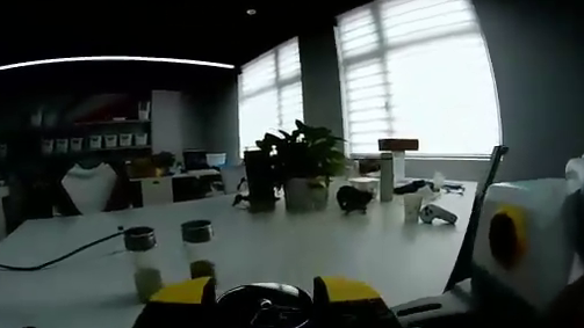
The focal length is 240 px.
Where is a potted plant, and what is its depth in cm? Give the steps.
Location: (307, 157)
Edges: (294, 130), (326, 202)
Size in the image = sqrt((326 - 294)^2 + (202 - 130)^2) = 79 px
Real size ≈ 32.3 cm
Depth = focal length * real size / size in the image = 240 * 32.3 / 79 = 98.1 cm
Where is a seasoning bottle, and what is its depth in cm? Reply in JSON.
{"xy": [197, 240], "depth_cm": 36.9}
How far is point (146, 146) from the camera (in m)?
4.568
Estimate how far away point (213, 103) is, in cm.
519.4
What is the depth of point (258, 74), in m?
3.907
